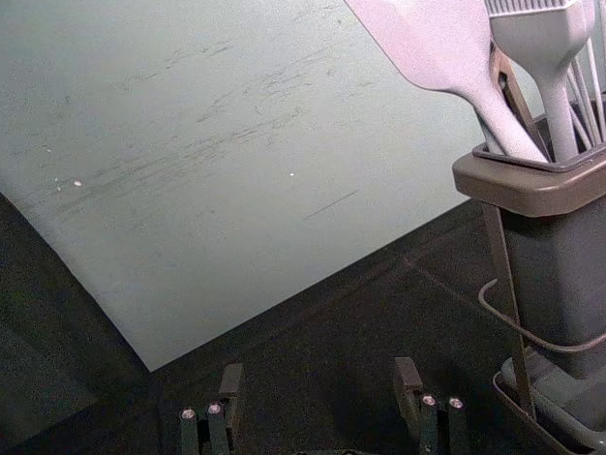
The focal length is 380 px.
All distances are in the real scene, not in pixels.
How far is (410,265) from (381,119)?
0.31 m

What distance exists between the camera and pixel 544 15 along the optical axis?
0.585 ft

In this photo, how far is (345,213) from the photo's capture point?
0.76 metres

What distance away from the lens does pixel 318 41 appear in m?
0.65

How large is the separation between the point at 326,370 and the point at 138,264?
0.38m

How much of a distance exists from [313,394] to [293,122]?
447 mm

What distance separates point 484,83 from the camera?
0.21 m

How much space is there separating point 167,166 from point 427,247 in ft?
1.44

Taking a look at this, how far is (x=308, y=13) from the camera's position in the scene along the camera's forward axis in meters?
0.64

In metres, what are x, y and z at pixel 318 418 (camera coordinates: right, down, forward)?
(0.018, 0.211, 0.421)

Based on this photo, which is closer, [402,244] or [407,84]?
[402,244]

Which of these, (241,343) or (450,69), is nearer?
(450,69)

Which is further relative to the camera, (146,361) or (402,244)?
(146,361)

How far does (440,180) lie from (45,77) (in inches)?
28.53

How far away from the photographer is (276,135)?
673 millimetres

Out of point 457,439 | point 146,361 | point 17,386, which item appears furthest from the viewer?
point 146,361

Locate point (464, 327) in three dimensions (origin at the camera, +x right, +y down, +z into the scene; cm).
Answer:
(19.4, 12.0, 45.7)

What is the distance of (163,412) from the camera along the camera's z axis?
51.3 cm

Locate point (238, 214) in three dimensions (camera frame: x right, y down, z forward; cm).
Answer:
(-11.6, -2.4, 68.8)

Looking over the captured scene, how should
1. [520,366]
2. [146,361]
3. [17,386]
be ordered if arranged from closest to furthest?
[520,366], [17,386], [146,361]

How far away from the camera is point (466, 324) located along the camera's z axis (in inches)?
18.09

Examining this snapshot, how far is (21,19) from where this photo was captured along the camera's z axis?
52.4 centimetres

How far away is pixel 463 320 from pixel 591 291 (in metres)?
0.22
